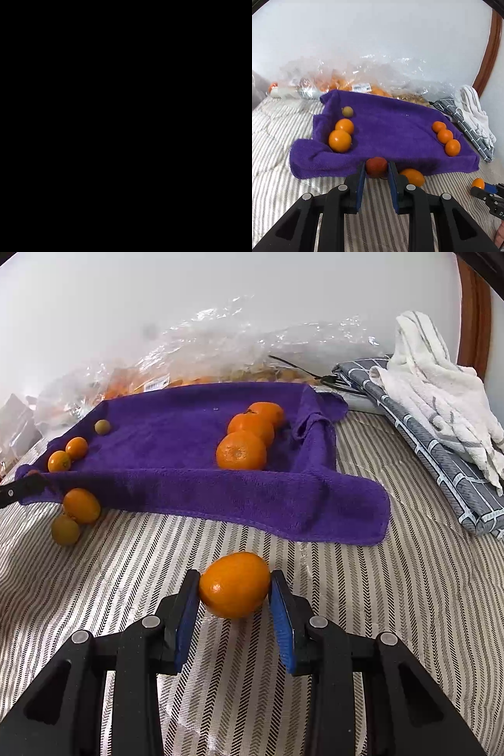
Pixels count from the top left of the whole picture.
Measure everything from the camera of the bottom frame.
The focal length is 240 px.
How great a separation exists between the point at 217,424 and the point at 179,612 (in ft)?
0.76

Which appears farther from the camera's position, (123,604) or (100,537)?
(100,537)

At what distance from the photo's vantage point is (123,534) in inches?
6.50

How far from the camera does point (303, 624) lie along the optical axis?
0.250 ft

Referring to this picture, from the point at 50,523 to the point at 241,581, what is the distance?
0.709 feet

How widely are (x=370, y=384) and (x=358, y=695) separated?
307mm

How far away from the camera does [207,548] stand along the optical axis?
0.504 ft

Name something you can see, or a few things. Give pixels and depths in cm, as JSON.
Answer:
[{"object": "orange citrus fruit", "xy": [235, 584], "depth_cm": 9.8}]

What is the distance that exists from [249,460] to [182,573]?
9.1 centimetres

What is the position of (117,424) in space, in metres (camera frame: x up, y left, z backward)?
(0.124, 0.202, -0.309)

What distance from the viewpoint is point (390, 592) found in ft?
0.40

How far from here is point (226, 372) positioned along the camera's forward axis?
344mm

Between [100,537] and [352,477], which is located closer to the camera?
[352,477]

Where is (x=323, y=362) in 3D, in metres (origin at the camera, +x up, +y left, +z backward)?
(0.227, -0.119, -0.326)

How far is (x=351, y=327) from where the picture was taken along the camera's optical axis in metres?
0.25

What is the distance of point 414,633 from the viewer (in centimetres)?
10.0

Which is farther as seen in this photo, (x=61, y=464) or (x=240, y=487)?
(x=61, y=464)

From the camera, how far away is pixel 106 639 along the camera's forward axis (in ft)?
0.21
